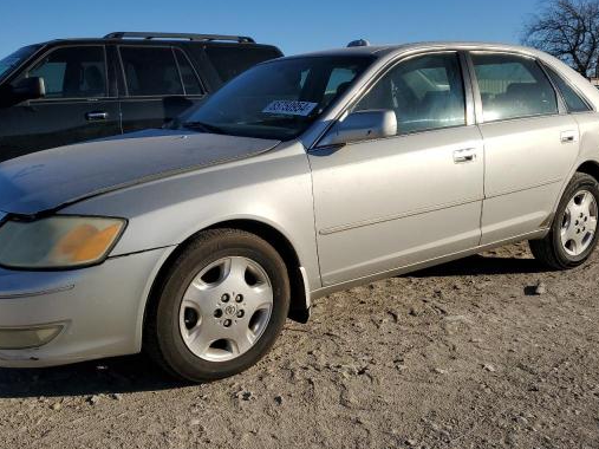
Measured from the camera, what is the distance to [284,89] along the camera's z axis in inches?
157

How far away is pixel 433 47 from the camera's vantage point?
396 cm

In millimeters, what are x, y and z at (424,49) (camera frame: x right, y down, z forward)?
(768, -1076, 3909)

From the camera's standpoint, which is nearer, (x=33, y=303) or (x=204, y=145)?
(x=33, y=303)

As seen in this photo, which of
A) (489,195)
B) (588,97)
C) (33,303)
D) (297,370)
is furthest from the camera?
(588,97)

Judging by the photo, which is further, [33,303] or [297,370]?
[297,370]

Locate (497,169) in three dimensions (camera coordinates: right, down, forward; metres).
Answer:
(1.22, -0.34, 3.92)

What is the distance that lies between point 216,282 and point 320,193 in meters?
0.70

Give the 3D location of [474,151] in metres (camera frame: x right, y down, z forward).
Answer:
(1.04, -0.43, 3.80)

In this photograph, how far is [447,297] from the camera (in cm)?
410

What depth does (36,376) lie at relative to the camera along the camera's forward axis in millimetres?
3056

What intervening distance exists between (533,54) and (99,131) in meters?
3.83

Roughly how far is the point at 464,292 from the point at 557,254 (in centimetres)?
81

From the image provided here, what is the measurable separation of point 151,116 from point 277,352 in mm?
3642

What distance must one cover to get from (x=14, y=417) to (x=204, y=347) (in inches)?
33.2

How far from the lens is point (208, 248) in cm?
281

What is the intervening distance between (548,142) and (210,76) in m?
3.68

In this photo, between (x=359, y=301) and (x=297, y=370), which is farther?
(x=359, y=301)

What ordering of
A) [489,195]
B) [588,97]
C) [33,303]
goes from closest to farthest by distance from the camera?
1. [33,303]
2. [489,195]
3. [588,97]

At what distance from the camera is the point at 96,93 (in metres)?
6.07

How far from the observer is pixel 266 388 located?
2919mm

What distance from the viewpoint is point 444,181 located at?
3670 mm

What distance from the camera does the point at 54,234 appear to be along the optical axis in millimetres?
2586
